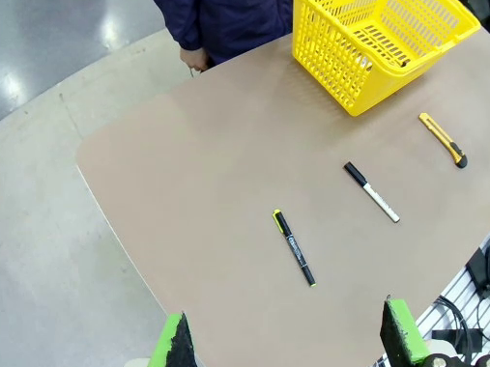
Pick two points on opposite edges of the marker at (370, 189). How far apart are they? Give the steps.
Physical size ≈ 13.9 cm
Opposite edges: (346, 163), (398, 221)
Size in the image = √((398 − 346)² + (221 − 163)²) = 78 px
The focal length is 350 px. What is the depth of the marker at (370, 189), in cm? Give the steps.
Depth = focal length × physical size / size in the image = 350 × 13.9 / 78 = 62.4 cm
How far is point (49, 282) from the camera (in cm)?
126.4
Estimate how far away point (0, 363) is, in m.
1.10
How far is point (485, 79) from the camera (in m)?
0.77
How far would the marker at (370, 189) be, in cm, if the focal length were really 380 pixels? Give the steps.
Depth = focal length × physical size / size in the image = 380 × 13.9 / 78 = 67.7 cm
